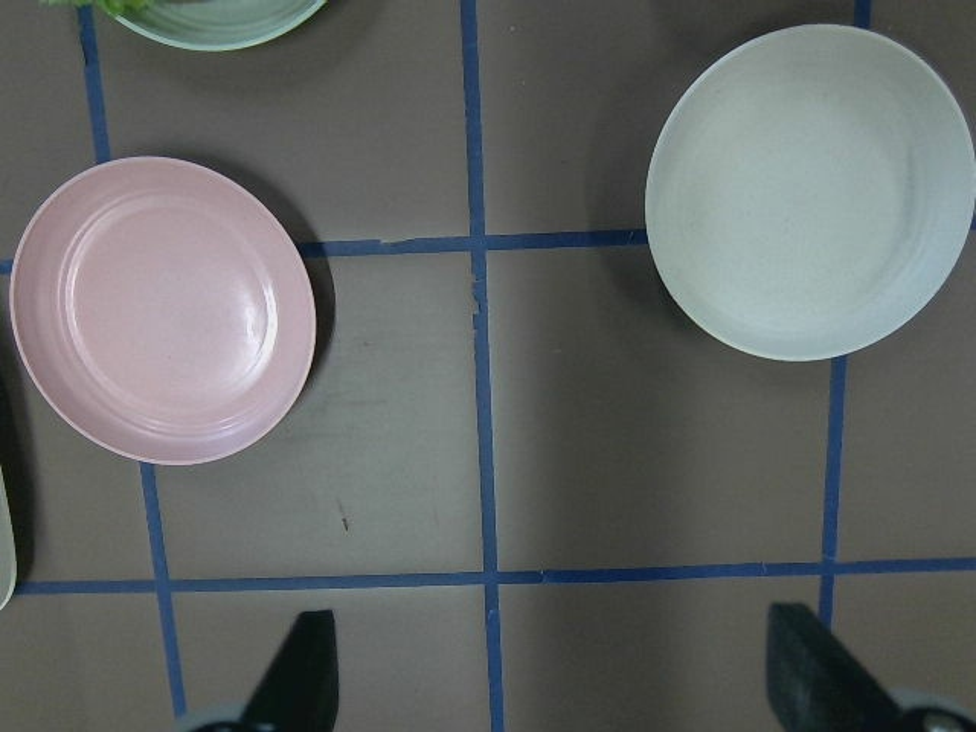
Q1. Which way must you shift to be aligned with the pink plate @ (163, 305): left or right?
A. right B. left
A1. B

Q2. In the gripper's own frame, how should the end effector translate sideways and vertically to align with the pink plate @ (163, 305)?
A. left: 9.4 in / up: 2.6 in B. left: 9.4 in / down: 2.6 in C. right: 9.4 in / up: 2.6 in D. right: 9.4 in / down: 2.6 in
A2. A

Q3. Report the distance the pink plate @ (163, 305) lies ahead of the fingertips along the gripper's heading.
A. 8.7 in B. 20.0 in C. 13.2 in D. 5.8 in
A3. C

